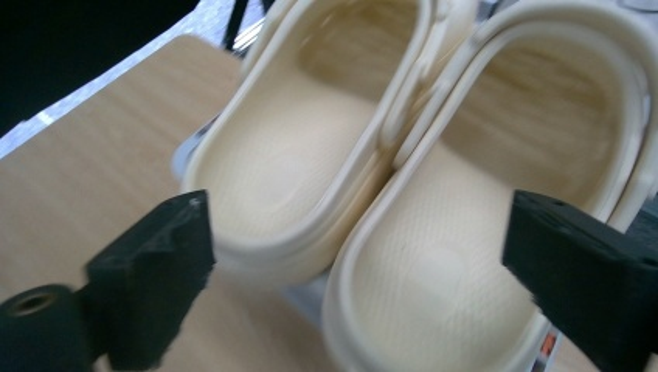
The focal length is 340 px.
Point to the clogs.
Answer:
(404, 202)

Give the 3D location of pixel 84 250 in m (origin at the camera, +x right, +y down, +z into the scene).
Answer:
(-0.271, 0.072, 0.372)

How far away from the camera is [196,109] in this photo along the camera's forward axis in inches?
18.40

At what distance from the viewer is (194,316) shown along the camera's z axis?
33.6 cm

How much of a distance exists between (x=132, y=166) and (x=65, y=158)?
9.2cm

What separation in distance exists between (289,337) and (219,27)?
144.2cm

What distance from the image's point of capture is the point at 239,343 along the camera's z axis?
0.324 meters

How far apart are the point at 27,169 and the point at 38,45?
627 millimetres

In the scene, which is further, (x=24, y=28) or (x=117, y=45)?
(x=117, y=45)

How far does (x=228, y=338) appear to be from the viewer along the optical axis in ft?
1.069

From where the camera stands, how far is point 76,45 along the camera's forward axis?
913 mm

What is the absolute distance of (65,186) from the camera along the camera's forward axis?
0.412m

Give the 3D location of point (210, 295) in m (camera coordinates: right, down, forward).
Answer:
(-0.121, 0.113, 0.345)

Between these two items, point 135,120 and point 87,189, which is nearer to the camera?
point 87,189

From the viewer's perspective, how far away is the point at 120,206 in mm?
397

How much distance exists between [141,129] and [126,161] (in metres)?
0.052

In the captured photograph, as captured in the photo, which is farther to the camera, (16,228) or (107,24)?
(107,24)

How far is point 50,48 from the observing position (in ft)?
2.829
